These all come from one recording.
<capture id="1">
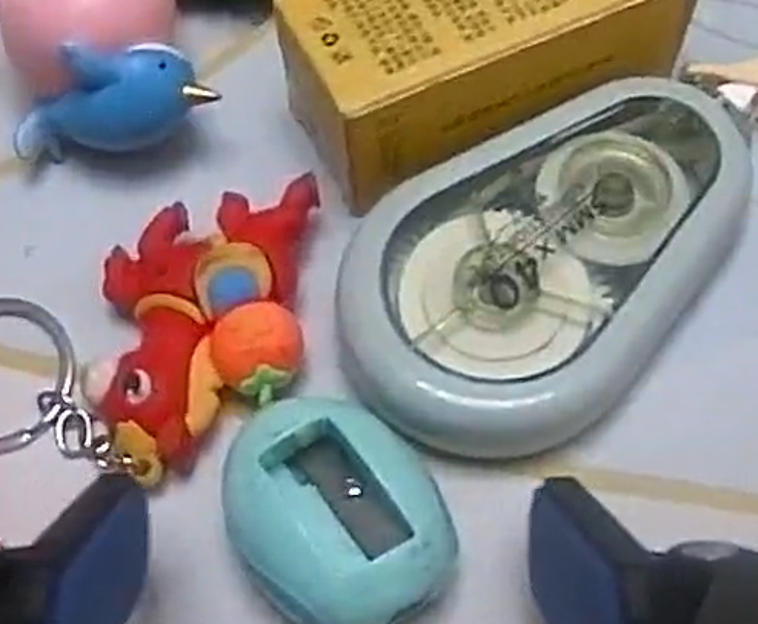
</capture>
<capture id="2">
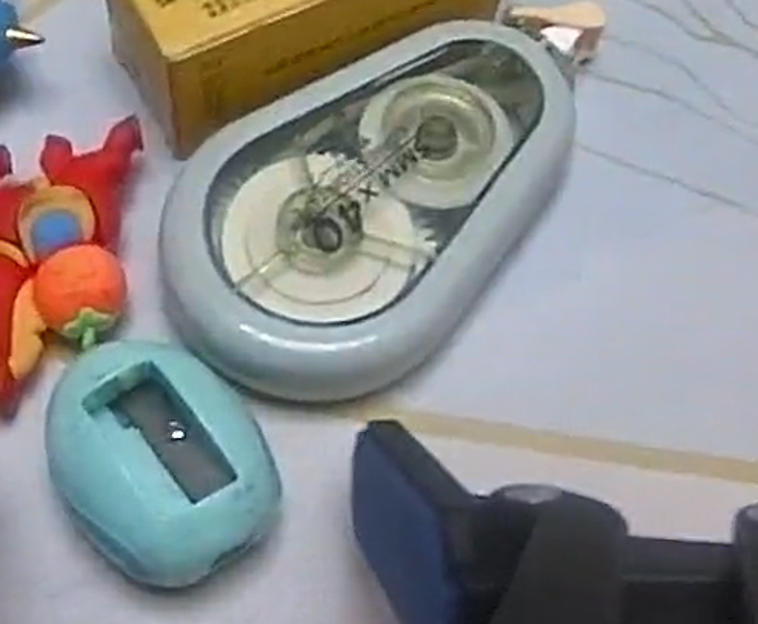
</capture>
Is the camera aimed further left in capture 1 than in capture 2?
yes
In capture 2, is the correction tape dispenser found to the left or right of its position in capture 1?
left
